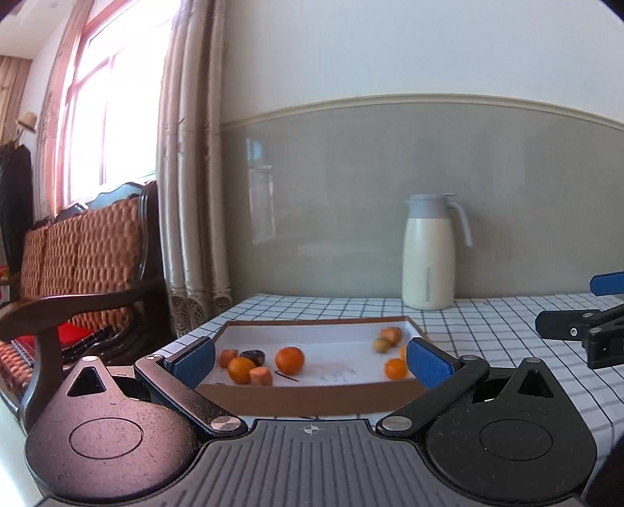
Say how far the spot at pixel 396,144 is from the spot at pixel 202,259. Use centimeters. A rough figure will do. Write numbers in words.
sixty-four centimetres
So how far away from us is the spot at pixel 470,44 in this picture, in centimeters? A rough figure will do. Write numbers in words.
fifty-eight centimetres
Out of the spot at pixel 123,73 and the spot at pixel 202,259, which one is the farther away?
the spot at pixel 123,73
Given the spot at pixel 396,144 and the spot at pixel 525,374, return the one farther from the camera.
the spot at pixel 396,144
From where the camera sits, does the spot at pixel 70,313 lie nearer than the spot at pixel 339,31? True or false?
true
